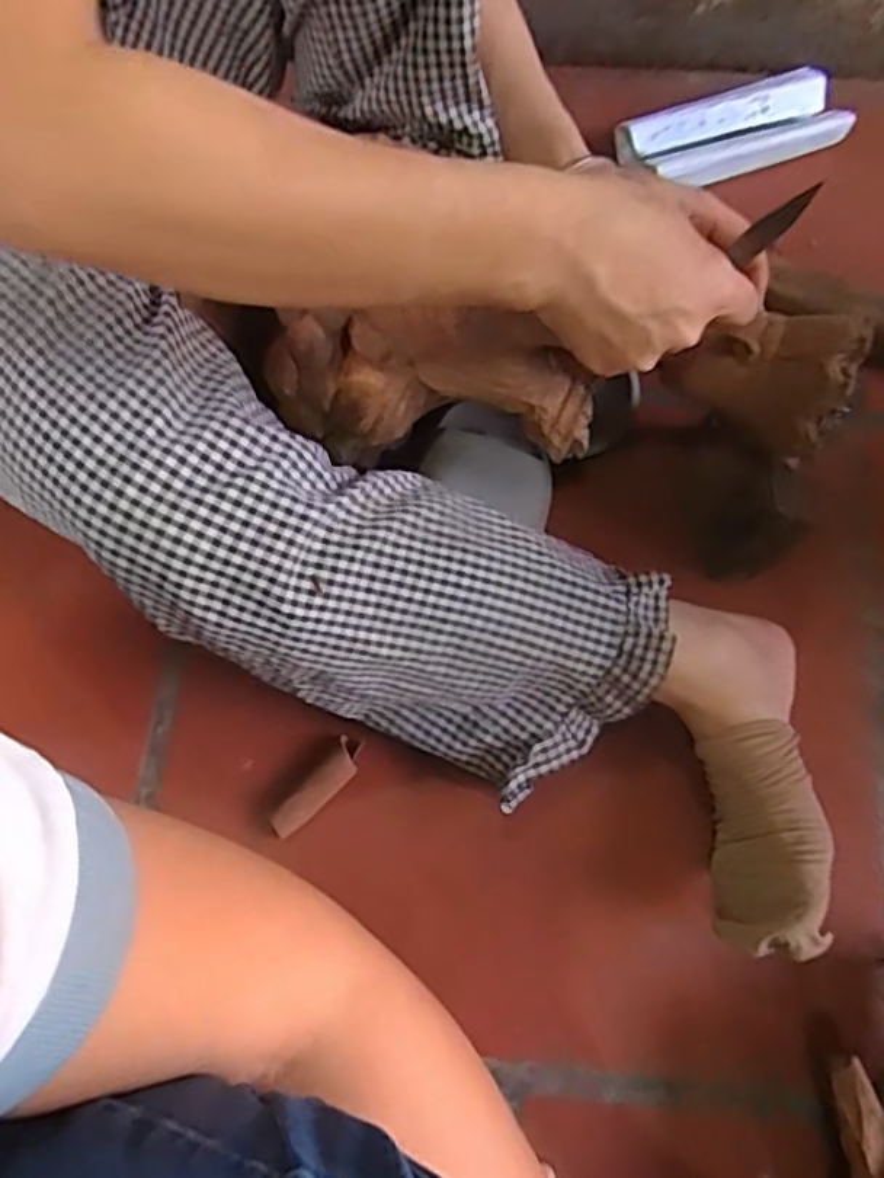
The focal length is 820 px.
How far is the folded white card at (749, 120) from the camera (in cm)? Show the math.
Opposite edges: (618, 163), (826, 100)
Actual size ≈ 20.4 cm
Apparent size = √((826 − 618)² + (163 − 100)²) = 217 px
Distance = focal length × actual size / apparent size = 820 × 20.4 / 217 = 77.1 cm
